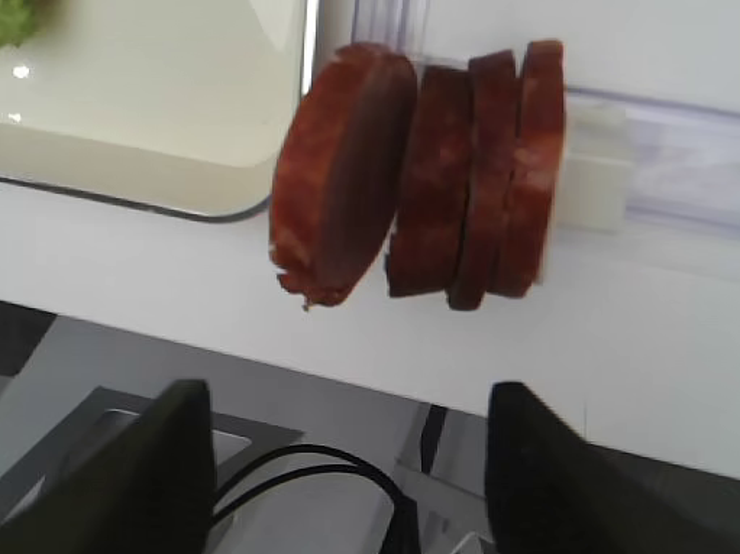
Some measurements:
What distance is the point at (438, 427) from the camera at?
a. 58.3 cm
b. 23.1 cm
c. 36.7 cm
a
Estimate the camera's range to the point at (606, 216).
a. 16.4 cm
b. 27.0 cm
a
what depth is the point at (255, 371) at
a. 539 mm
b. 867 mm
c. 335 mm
a
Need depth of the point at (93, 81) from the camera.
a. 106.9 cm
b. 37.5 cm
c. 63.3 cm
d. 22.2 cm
d
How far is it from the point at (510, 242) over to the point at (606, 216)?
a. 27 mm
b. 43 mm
a
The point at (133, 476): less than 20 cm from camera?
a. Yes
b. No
a
